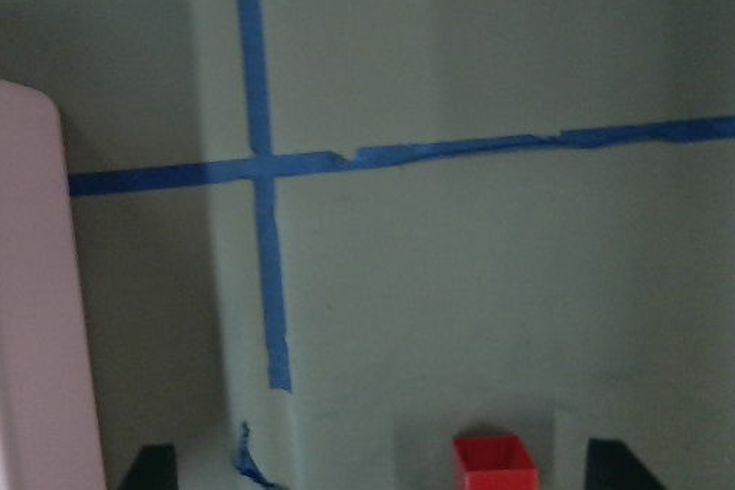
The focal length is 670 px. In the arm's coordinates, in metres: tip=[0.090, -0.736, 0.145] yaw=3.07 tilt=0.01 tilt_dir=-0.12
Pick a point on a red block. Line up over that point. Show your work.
Red block: pixel (496, 470)
Going straight down, the gripper lands at: (357, 315)
Offset right in the picture ≈ 0.058 m
Offset up in the picture ≈ -0.064 m
Picture right, in the arm's axes = (cos(yaw), sin(yaw)) = (cos(3.07), sin(3.07)) = (-0.997, 0.072)
Picture up, in the arm's axes = (-sin(yaw), cos(yaw)) = (-0.072, -0.997)
Move = offset right × picture right + offset up × picture up = 0.058 × (-0.997, 0.072) + (-0.064) × (-0.072, -0.997) = (-0.053, 0.068) m
Target = tip + move = (0.090, -0.736) + (-0.053, 0.068) = (0.037, -0.668) m
Length of the move = √((-0.053)² + 0.068²) = 0.086 m
Lined up before moving (within 0.02 m)? 0.086 ≥ 0.02, so no
